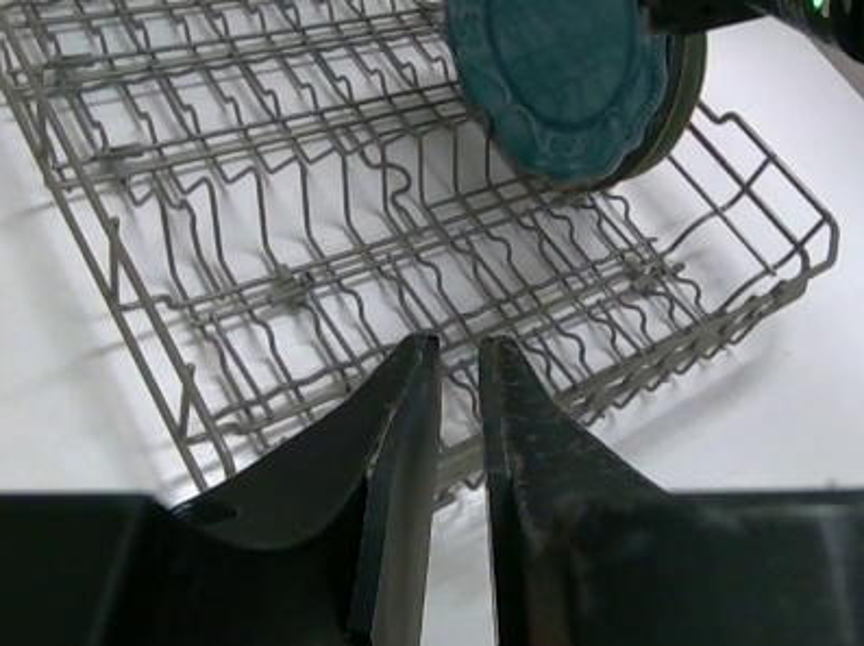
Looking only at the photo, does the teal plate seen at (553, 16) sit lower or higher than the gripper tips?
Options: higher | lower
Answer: higher
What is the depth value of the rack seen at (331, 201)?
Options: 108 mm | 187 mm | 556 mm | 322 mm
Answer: 556 mm
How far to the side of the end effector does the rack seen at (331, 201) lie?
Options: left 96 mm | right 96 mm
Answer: left 96 mm
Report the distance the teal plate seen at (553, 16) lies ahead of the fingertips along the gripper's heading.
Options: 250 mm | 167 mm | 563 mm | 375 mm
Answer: 375 mm
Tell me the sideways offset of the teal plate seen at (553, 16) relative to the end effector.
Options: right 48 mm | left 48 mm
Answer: right 48 mm
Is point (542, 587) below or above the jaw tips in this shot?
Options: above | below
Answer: below
